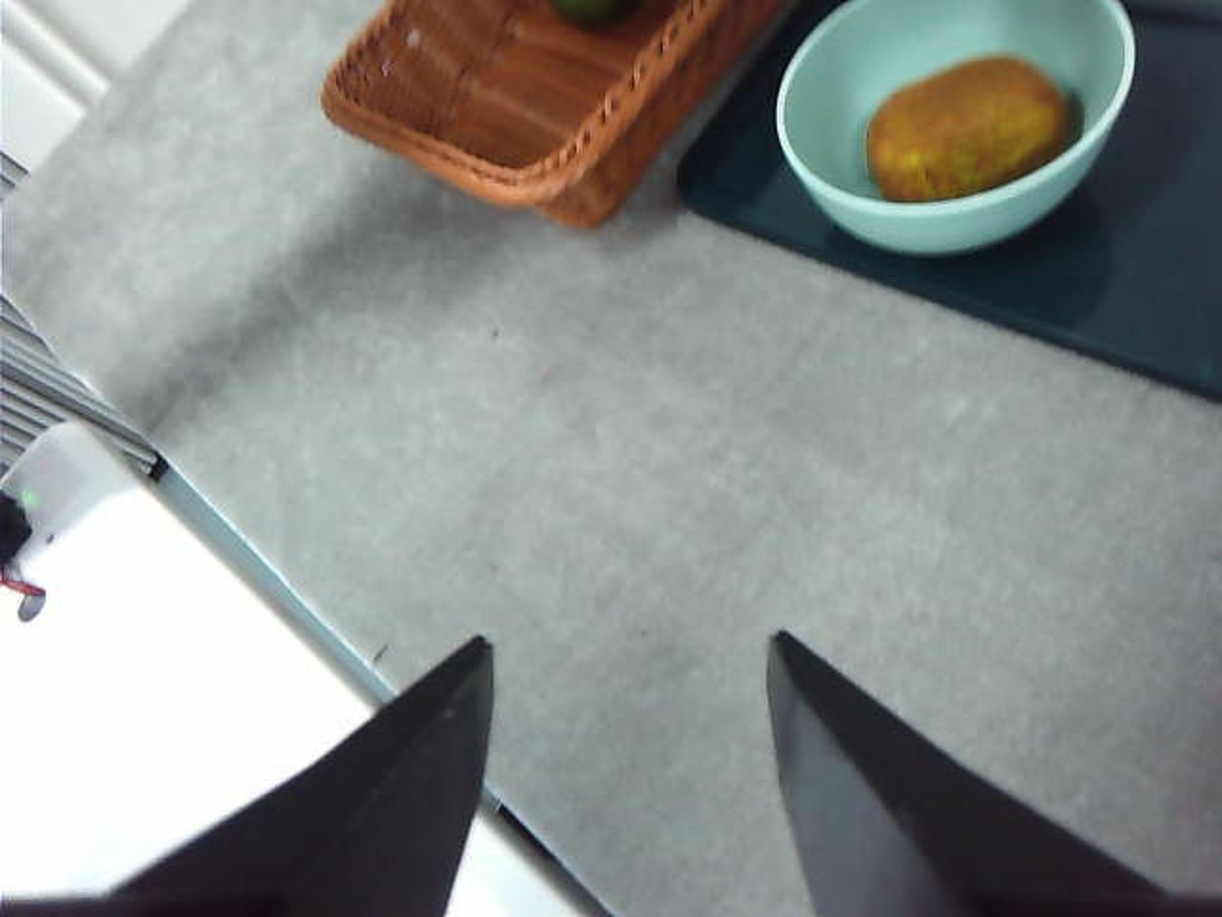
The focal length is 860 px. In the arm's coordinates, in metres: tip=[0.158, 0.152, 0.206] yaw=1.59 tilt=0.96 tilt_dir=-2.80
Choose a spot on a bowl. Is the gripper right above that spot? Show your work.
Bowl: pixel (875, 46)
Where the gripper would land: (863, 824)
Error right in the image ≈ 0.049 m
Error up in the image ≈ 0.284 m
Image right, in the arm's axes = (cos(yaw), sin(yaw)) = (cos(1.59), sin(1.59)) = (-0.019, 1.000)
Image up, in the arm's axes = (-sin(yaw), cos(yaw)) = (-1.000, -0.019)
Move = error right · image right + error up · image up = 0.049 · (-0.019, 1.000) + 0.284 · (-1.000, -0.019) = (-0.285, 0.044) m
Goal = tip + move = (0.158, 0.152) + (-0.285, 0.044) = (-0.127, 0.196) m
Distance to move = √((-0.285)² + 0.044²) = 0.288 m
Lined up (within 0.02 m)? 0.288 ≥ 0.02, so no
